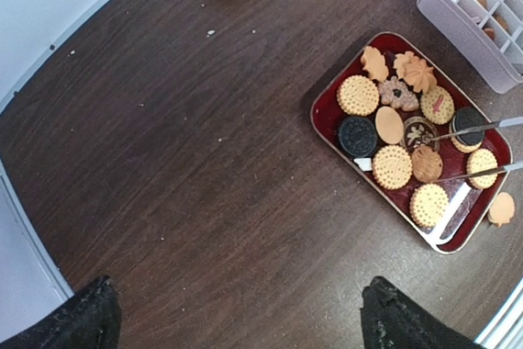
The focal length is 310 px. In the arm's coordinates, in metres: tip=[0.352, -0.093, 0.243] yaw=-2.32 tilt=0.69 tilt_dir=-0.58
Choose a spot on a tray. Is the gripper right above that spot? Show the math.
Tray: at (469, 207)
Where the gripper would land: (270, 242)
Offset right in the picture: about 0.242 m
Offset up in the picture: about 0.023 m
Picture right, in the arm's axes = (cos(yaw), sin(yaw)) = (cos(-2.32), sin(-2.32)) = (-0.681, -0.732)
Picture up, in the arm's axes = (-sin(yaw), cos(yaw)) = (0.732, -0.681)
Move = offset right * picture right + offset up * picture up = 0.242 * (-0.681, -0.732) + 0.023 * (0.732, -0.681) = (-0.148, -0.193) m
New position = tip + move = (0.352, -0.093) + (-0.148, -0.193) = (0.204, -0.286) m
Distance to move = sqrt((-0.148)^2 + (-0.193)^2) = 0.243 m
Lined up (within 0.02 m)? 0.243 >= 0.02, so no
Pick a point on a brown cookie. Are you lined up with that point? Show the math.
Brown cookie: at (395, 94)
Where the gripper would land: (270, 242)
Offset right in the picture: about 0.149 m
Offset up in the picture: about 0.158 m
Picture right, in the arm's axes = (cos(yaw), sin(yaw)) = (cos(-2.32), sin(-2.32)) = (-0.681, -0.732)
Picture up, in the arm's axes = (-sin(yaw), cos(yaw)) = (0.732, -0.681)
Move = offset right * picture right + offset up * picture up = 0.149 * (-0.681, -0.732) + 0.158 * (0.732, -0.681) = (0.014, -0.217) m
New position = tip + move = (0.352, -0.093) + (0.014, -0.217) = (0.366, -0.310) m
Distance to move = sqrt(0.014^2 + (-0.217)^2) = 0.217 m
Lined up (within 0.02 m)? 0.217 >= 0.02, so no
